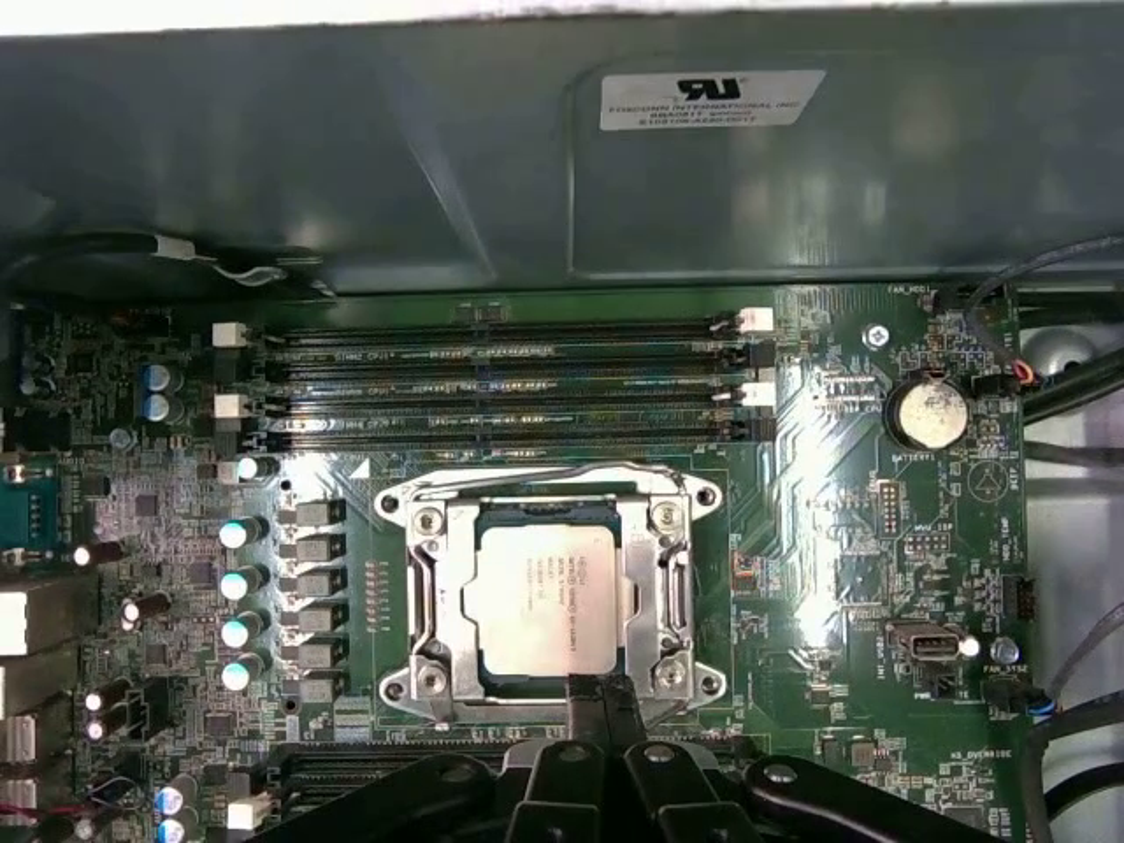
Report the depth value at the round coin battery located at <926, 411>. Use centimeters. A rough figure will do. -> about 20 cm
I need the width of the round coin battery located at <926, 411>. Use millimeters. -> about 23 mm
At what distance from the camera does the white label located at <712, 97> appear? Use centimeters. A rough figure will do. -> about 10 cm
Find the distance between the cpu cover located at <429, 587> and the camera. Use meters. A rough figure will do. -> about 0.20 m
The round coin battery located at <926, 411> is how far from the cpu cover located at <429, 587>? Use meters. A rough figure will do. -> about 0.15 m
